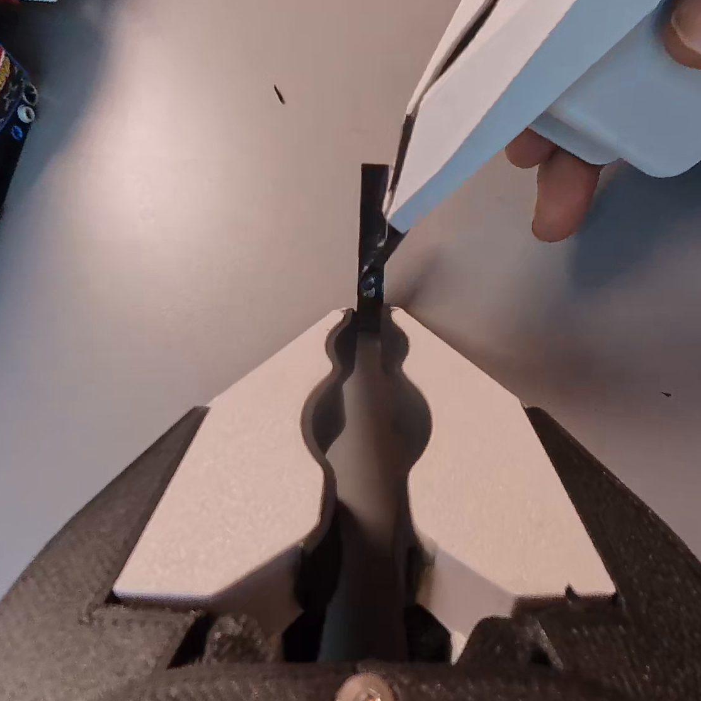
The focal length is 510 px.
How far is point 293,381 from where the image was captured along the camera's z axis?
0.335 feet

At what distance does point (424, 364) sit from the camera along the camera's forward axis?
4.20 inches

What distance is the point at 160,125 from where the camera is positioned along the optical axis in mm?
186

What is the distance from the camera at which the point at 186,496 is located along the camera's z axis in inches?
3.06

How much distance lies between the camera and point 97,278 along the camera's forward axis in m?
0.173

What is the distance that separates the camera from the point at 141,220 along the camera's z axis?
17.7cm

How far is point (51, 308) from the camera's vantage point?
6.75 inches

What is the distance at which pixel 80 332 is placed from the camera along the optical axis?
0.552 feet

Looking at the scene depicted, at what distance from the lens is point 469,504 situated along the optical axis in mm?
76
